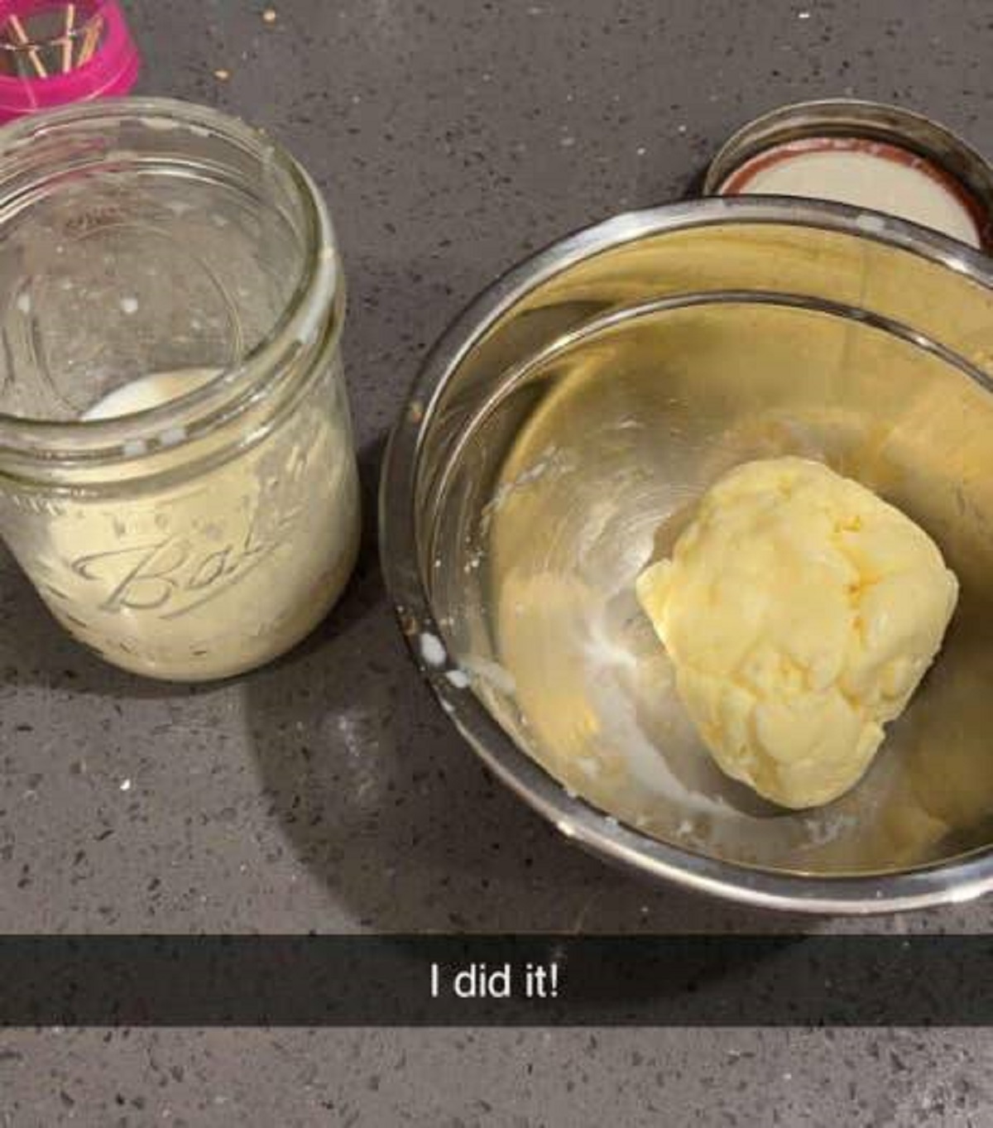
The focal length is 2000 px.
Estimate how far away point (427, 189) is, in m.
0.62
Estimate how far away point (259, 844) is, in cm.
51.9
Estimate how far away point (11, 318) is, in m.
0.51
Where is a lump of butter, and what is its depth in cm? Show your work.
Location: (799, 624)
Opposite edges: (792, 807), (799, 458)
Size in pixels = sqrt((799 - 792)**2 + (807 - 458)**2) = 349 px
Physical size ~ 8.9 cm
Depth = focal length * physical size / size in pixels = 2000 * 8.9 / 349 = 51.0 cm
